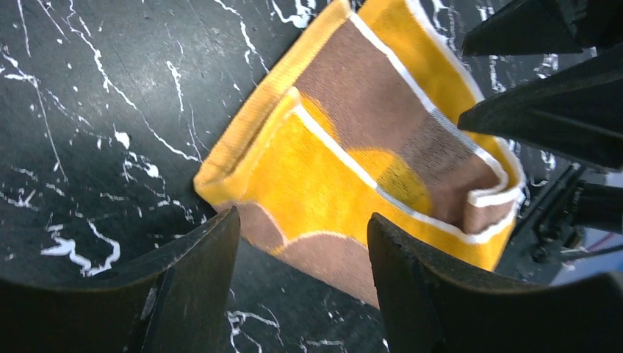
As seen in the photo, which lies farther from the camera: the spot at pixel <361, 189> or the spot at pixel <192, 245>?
The spot at pixel <361, 189>, by depth.

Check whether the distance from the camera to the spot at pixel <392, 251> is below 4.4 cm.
No.

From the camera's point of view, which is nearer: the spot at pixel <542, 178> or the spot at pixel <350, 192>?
The spot at pixel <350, 192> is nearer.

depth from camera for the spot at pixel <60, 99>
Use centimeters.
Close to 15.0 cm.

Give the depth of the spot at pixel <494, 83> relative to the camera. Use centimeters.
Looks like 32.8 cm.

